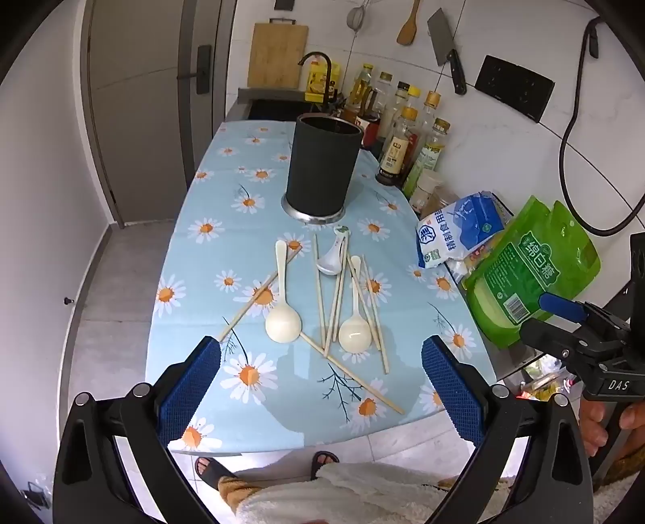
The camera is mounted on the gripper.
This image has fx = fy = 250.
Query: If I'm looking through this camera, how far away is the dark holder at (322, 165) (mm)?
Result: 350mm
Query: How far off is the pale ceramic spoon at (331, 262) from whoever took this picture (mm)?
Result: 370mm
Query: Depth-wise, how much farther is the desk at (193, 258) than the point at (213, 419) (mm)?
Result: 126mm
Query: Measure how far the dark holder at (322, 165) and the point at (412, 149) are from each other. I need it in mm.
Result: 287mm
